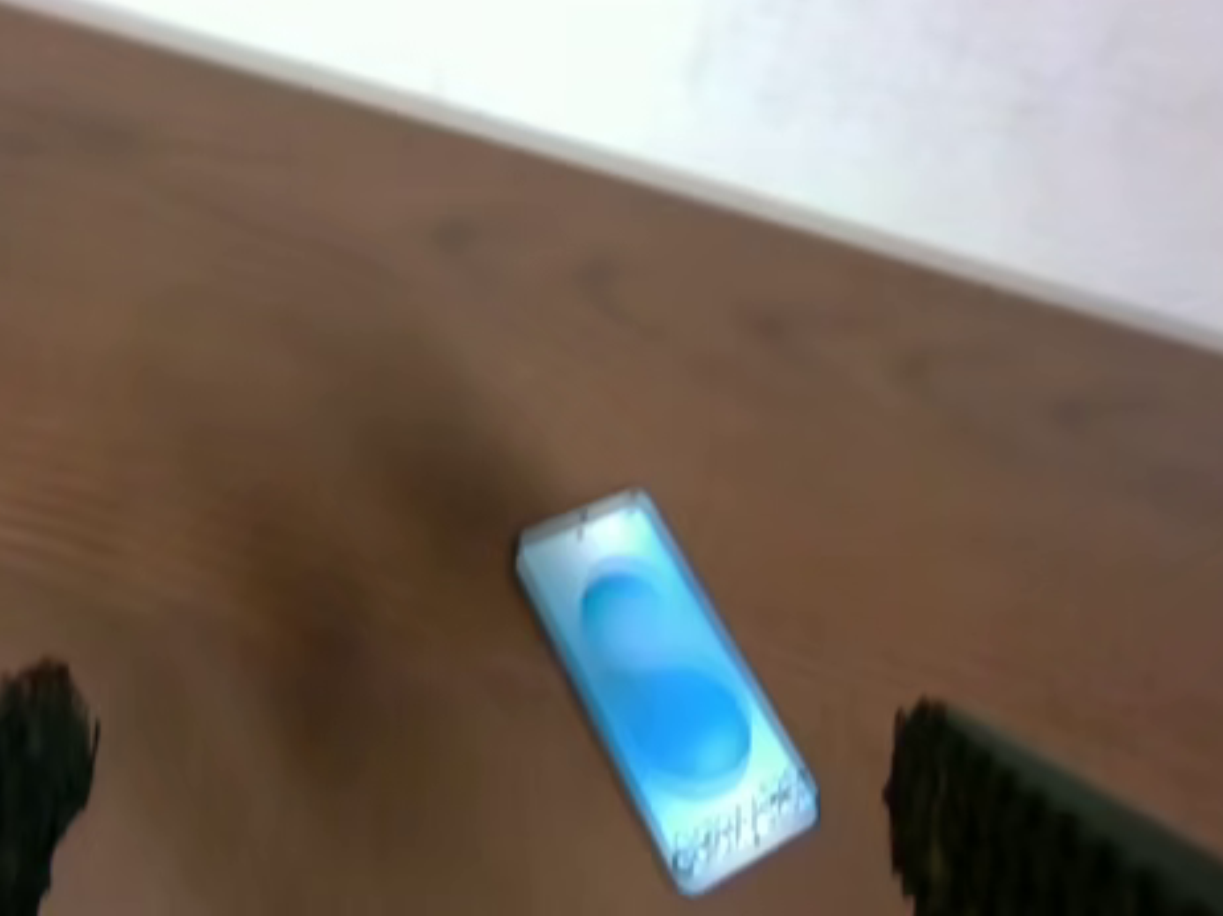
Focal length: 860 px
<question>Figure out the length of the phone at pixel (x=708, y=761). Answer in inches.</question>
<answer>6.3 in</answer>
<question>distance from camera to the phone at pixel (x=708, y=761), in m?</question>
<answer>0.349 m</answer>
